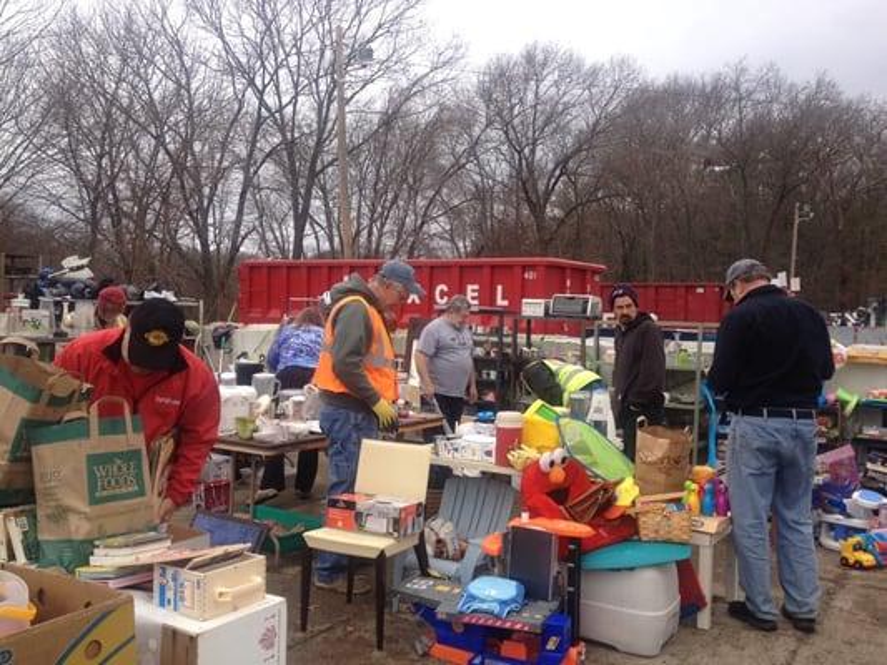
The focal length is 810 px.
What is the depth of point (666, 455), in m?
3.918
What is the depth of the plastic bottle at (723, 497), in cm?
415.6
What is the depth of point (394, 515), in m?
3.668
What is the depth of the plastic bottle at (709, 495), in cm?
412.1
